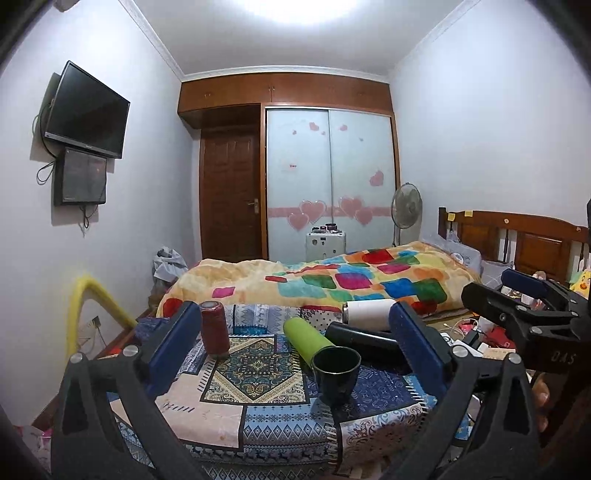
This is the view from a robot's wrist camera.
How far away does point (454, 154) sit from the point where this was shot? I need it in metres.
Its depth is about 1.41 meters.
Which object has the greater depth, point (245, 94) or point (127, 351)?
Probably point (245, 94).
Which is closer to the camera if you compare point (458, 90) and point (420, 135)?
I'd say point (458, 90).
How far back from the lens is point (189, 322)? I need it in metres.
Its depth is about 0.09 meters.
